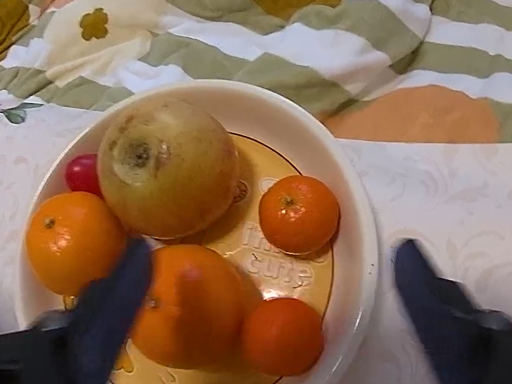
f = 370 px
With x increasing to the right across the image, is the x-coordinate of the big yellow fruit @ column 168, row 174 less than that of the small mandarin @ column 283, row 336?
yes
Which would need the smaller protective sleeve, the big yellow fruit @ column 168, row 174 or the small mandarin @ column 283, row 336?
the small mandarin
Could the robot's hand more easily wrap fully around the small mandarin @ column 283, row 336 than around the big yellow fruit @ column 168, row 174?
yes
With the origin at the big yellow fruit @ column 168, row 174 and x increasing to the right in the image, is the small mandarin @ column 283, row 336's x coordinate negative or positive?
positive
